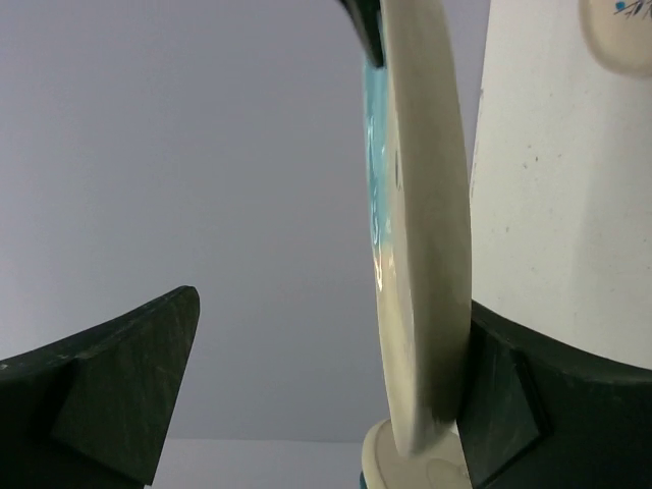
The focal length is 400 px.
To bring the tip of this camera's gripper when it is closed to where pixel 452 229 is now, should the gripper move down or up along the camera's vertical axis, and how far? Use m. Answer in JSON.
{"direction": "up", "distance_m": 0.021}

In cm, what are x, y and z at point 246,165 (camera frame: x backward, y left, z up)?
(-65.7, 13.7, 13.9)

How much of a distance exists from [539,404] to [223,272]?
26.68 inches

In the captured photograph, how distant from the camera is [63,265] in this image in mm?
707

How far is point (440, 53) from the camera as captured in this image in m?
0.09

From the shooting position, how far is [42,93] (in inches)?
24.36

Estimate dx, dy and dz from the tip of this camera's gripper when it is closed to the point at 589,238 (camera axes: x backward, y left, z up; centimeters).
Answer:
(-21.1, -24.4, 2.7)

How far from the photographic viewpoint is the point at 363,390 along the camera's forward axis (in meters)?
0.79

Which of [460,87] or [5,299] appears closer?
[460,87]

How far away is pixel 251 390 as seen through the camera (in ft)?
2.59

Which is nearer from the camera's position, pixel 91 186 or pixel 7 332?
pixel 91 186

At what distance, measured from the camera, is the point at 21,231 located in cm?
68.7

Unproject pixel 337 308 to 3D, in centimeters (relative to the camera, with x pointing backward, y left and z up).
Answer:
(-73.8, -1.6, -10.8)

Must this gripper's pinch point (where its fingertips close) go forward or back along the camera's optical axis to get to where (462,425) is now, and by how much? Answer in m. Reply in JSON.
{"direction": "back", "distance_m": 0.031}

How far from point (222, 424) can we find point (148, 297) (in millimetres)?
306

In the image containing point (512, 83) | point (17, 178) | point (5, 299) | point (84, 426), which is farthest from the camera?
point (5, 299)

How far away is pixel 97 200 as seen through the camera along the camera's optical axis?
671mm

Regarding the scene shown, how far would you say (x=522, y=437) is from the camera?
82 mm

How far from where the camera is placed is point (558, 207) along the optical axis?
408mm

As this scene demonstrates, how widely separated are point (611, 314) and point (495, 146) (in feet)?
1.01

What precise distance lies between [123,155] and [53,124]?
0.384ft

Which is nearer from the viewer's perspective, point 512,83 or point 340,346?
point 512,83

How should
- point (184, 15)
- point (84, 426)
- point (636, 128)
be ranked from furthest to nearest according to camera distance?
point (184, 15)
point (636, 128)
point (84, 426)

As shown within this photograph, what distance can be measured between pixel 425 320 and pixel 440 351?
0.01 m

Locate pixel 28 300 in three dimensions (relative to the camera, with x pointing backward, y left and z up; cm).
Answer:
(-72.6, 55.5, -9.2)

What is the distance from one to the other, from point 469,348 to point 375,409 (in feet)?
2.49

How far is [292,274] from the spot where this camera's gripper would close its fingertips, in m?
0.57
